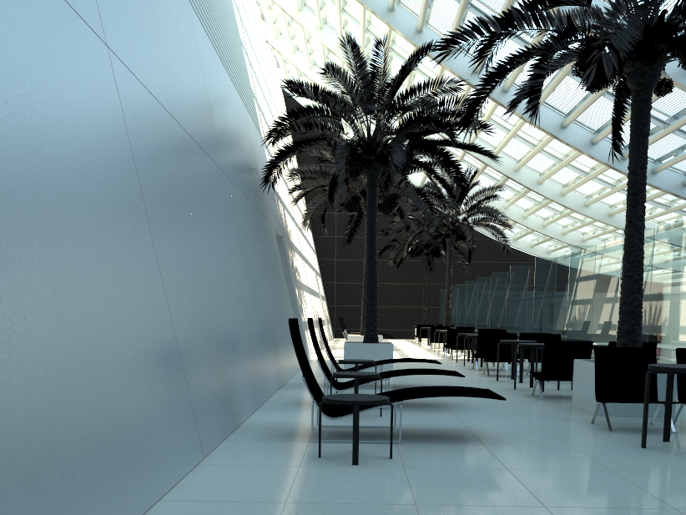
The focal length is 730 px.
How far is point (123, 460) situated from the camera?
13.1ft

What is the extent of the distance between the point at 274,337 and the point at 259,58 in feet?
51.3

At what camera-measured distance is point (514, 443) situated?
670cm

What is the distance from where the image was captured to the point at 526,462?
19.0 feet

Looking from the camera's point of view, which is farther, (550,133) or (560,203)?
(560,203)

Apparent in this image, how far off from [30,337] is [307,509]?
1.91 m

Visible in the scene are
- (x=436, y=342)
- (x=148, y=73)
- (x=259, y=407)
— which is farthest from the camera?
(x=436, y=342)

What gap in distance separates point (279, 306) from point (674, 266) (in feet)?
23.7

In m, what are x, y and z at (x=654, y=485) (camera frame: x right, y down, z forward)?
(2.25, 1.62, 5.01)

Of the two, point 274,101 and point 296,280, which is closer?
point 296,280

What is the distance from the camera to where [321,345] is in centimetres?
2616

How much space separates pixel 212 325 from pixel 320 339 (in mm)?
18723

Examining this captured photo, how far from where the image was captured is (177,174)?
297 inches

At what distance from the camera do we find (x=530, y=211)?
105ft

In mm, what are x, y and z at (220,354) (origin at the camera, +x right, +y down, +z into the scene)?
(-1267, 992, 7501)

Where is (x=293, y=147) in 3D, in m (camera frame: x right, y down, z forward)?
(-0.98, -2.12, 15.14)

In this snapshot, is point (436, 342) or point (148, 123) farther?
point (436, 342)

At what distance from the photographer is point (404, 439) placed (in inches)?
270

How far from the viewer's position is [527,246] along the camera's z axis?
3935cm

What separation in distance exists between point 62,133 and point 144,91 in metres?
2.63

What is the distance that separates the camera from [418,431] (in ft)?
24.1

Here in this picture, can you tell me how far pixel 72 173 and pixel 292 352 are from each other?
1085cm

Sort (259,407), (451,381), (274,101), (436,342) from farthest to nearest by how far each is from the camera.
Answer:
(274,101) → (436,342) → (451,381) → (259,407)
